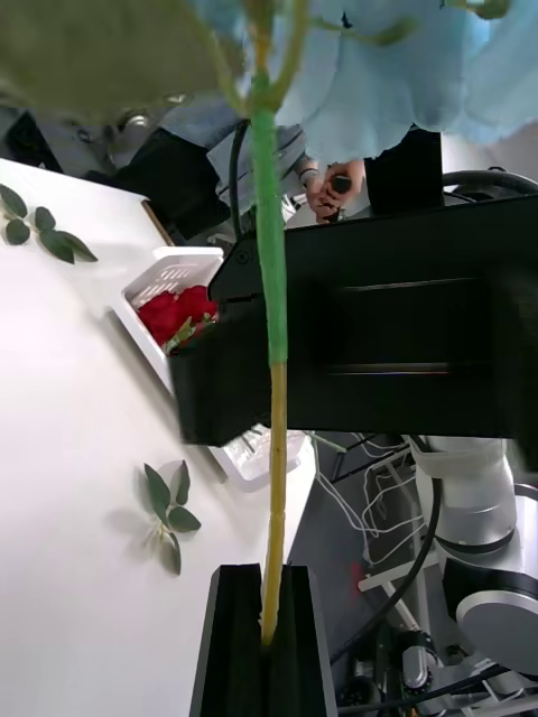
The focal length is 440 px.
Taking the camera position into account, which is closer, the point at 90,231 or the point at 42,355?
the point at 42,355

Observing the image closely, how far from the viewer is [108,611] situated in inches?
15.56

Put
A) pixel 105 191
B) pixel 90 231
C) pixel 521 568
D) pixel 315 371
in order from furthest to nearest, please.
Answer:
pixel 105 191 → pixel 90 231 → pixel 521 568 → pixel 315 371

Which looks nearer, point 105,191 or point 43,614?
point 43,614

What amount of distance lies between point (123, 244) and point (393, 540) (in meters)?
2.952

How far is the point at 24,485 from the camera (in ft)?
1.287

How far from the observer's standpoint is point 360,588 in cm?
256.2

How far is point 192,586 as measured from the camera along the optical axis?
496 millimetres

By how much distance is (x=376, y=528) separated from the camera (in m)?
3.215

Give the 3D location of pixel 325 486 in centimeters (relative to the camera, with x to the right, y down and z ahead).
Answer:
(39.8, 86.4, 295.9)

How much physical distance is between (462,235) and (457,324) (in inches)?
0.93

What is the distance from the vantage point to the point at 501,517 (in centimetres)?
32.4

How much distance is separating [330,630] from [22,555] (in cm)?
216.3

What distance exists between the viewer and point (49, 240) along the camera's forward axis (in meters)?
0.601

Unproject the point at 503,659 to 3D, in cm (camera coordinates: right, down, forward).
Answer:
(17.7, 22.5, 32.5)

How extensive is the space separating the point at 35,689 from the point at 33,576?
78mm

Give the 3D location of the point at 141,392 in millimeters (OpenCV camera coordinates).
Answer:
(-172, 47, 606)

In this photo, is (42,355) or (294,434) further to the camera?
(294,434)

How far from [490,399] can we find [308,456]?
2.914 ft

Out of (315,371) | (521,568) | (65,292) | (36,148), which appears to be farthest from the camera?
(36,148)

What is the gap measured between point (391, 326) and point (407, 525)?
348.1 centimetres

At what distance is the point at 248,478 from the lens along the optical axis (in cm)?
63.6

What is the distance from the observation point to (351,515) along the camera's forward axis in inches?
120.46
